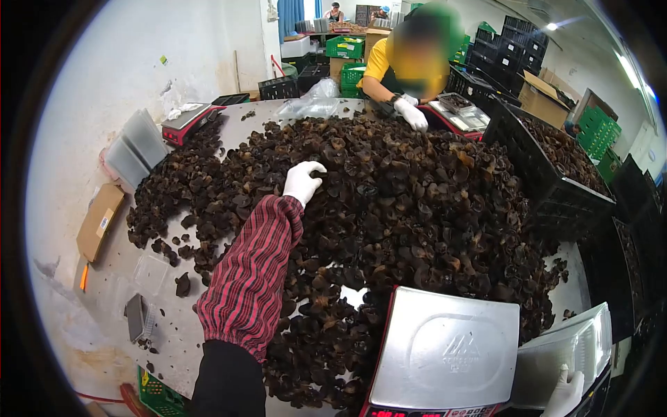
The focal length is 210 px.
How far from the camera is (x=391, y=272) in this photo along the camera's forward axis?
436 millimetres

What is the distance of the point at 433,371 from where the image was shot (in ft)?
0.909

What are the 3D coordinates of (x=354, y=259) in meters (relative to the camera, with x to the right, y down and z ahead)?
(0.004, 0.092, 0.482)

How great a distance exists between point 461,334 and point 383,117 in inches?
32.70

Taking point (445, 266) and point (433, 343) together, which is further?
point (445, 266)

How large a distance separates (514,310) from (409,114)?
2.461 ft

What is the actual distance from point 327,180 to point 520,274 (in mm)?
529

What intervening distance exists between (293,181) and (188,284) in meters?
0.398

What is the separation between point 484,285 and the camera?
40.2cm

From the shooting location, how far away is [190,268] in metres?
0.458

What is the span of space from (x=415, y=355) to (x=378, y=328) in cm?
9.9

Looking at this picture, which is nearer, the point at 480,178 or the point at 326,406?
the point at 326,406

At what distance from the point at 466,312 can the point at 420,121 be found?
2.291 ft

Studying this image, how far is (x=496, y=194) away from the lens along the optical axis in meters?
0.400

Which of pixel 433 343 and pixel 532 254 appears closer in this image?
pixel 433 343

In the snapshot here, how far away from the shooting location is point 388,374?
10.89 inches

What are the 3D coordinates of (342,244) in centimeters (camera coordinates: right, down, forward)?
(-2.3, 5.6, 48.4)

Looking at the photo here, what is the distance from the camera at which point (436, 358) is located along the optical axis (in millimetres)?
289

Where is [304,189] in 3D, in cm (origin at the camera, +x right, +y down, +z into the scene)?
(-9.0, -5.6, 39.4)

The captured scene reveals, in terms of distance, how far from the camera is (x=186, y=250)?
1.549ft

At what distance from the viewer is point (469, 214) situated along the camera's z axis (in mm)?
406
